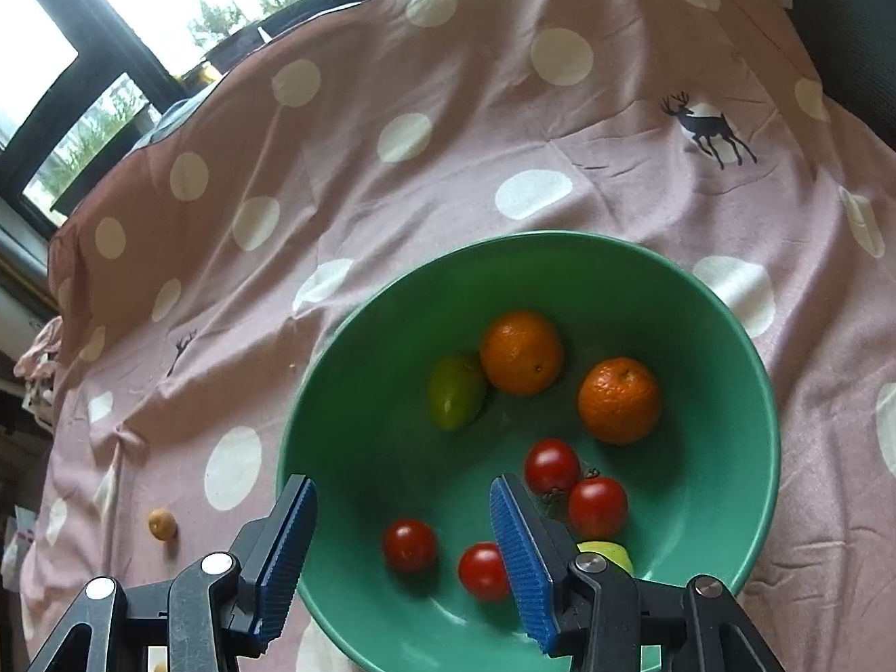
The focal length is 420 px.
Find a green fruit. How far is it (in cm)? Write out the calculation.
Location: (455, 386)
Opposite edges: (455, 354), (459, 427)
Apparent span = sqrt((459 - 455)^2 + (427 - 354)^2) = 73 px
Physical span: about 4.0 cm
Depth = focal length * physical span / apparent span = 420 * 4.0 / 73 = 23.0 cm
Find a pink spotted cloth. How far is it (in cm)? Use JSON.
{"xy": [493, 93], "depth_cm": 36.7}
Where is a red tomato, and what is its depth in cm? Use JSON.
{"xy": [482, 570], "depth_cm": 17.2}
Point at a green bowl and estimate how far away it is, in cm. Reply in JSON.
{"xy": [700, 481], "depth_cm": 15.0}
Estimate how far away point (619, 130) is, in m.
0.309
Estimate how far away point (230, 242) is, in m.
0.462
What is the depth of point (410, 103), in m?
0.403
